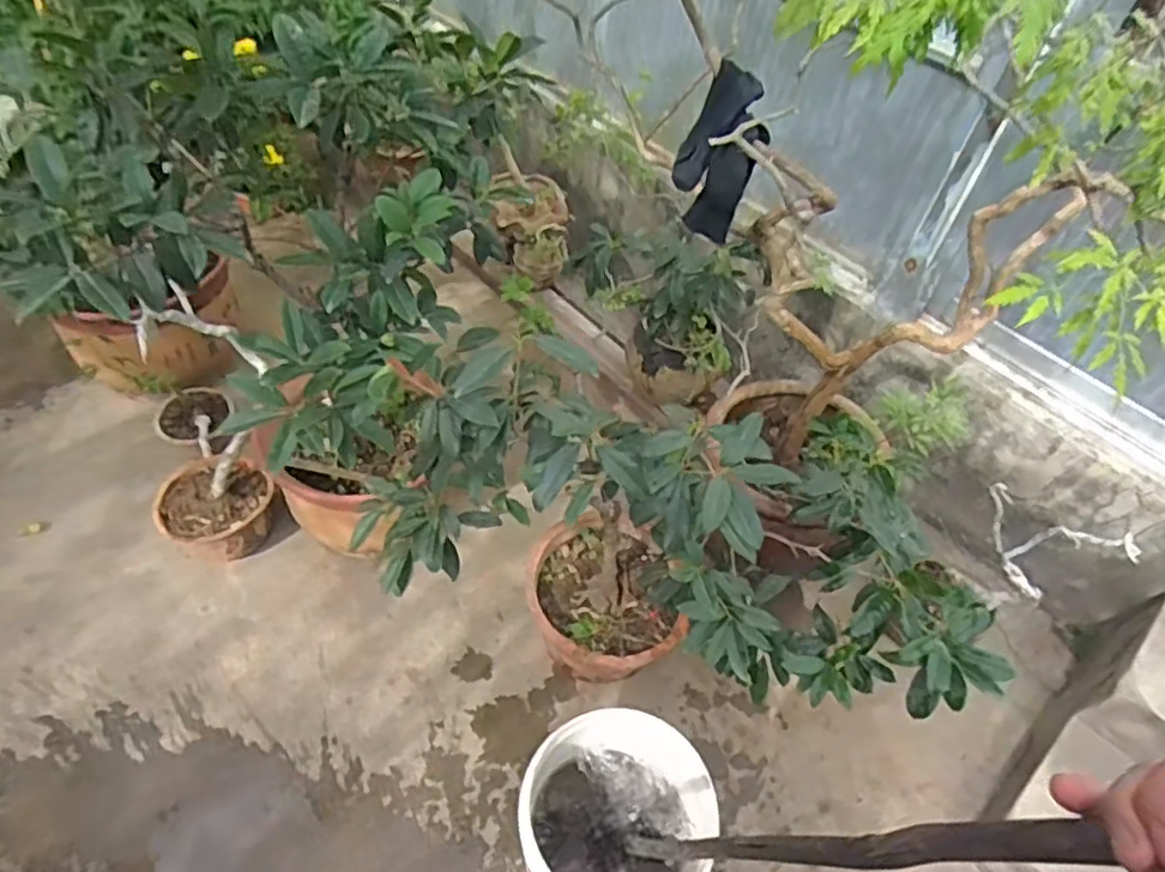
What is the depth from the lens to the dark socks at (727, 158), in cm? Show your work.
Opposite edges: (755, 76), (687, 228)
True size parallel to the image plane ≈ 22.0 cm
Apparent size = sqrt((755 - 687)^2 + (228 - 76)^2) = 167 px
Focal length ≈ 750 px
Distance = focal length * true size / apparent size = 750 * 22.0 / 167 = 98.8 cm
